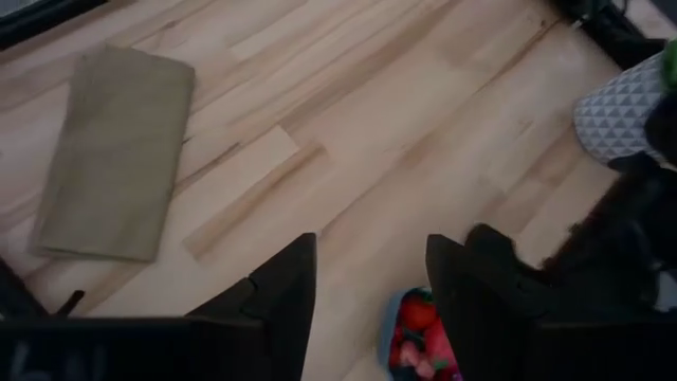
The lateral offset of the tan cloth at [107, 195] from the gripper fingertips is 25.8 cm left.
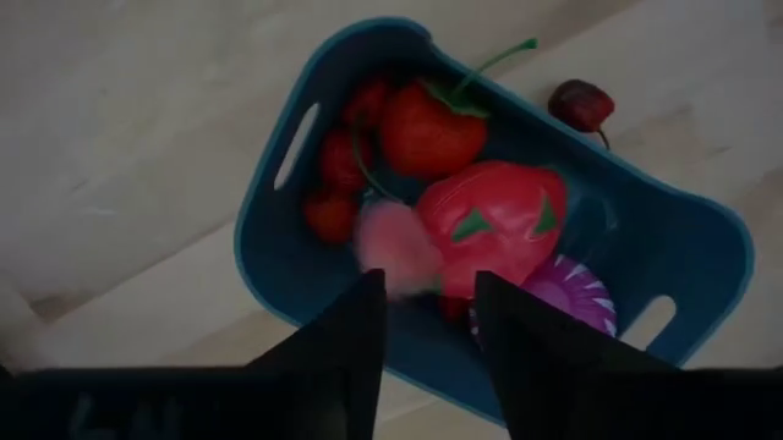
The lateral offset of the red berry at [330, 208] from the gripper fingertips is 3.7 cm left.
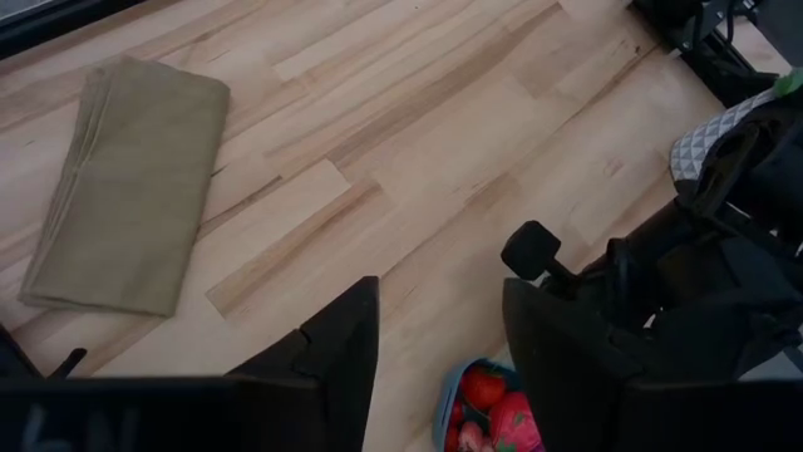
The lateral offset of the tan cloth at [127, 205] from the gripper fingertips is 26.2 cm left.
